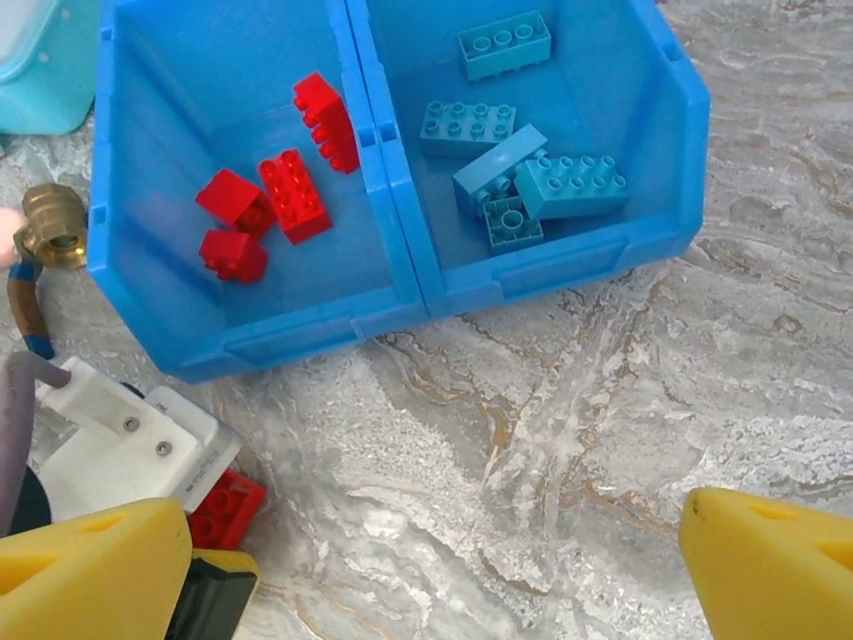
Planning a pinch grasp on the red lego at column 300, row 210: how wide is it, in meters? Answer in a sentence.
Width-wise, the red lego at column 300, row 210 comes in at 0.031 m.
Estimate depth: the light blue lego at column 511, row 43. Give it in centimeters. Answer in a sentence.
From the lens, the light blue lego at column 511, row 43 is about 38.6 cm away.
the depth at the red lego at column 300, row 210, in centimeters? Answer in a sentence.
From the lens, the red lego at column 300, row 210 is about 35.5 cm away.
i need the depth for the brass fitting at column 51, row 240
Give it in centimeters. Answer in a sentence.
The camera sees the brass fitting at column 51, row 240 at a depth of 37.4 cm.
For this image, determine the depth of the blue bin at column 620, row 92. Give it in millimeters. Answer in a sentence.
In this image, the depth of the blue bin at column 620, row 92 is roughly 301 mm.
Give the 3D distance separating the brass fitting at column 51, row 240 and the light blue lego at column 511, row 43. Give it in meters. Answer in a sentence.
A string stretched from the brass fitting at column 51, row 240 to the light blue lego at column 511, row 43 would measure 0.367 m.
